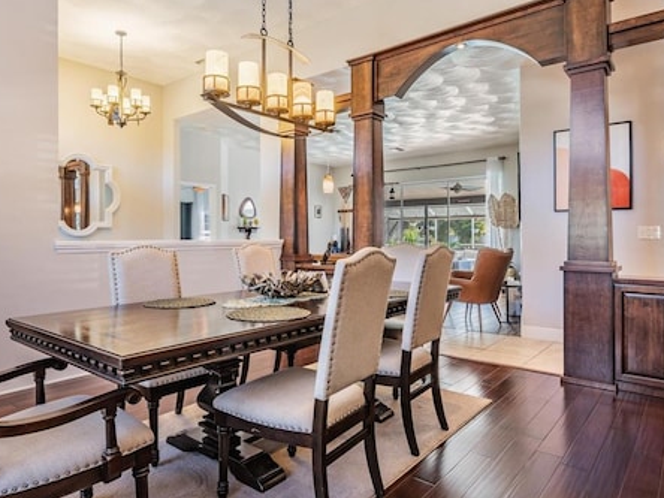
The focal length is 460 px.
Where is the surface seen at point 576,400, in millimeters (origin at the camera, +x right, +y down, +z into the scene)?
(1632, 1009, 3177)

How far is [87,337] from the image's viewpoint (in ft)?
5.53

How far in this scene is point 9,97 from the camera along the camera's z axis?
322 cm

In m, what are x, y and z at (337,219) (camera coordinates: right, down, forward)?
(0.13, -0.80, 12.19)

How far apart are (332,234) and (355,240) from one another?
24.7 ft

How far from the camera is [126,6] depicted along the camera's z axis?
14.8ft

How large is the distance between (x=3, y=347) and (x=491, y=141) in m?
8.26

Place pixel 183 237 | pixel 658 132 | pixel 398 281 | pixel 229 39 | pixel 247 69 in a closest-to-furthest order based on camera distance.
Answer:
pixel 247 69 → pixel 398 281 → pixel 658 132 → pixel 229 39 → pixel 183 237

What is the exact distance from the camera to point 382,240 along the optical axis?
474cm

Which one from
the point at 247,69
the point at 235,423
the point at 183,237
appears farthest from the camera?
the point at 183,237

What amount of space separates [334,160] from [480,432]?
29.9ft

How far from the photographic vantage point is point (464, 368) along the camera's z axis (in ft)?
12.8

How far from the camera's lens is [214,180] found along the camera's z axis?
27.7 feet

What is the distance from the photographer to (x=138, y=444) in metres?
1.52

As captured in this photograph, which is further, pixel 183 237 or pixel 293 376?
pixel 183 237

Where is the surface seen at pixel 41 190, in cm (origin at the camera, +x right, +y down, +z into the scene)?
(-220, -44, 340)

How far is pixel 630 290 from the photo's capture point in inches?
131

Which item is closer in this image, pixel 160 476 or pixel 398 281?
pixel 160 476

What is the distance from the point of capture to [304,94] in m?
3.13

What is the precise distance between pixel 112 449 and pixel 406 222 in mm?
9959

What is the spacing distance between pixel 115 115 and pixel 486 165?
22.6 feet

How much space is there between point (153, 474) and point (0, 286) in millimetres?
2027
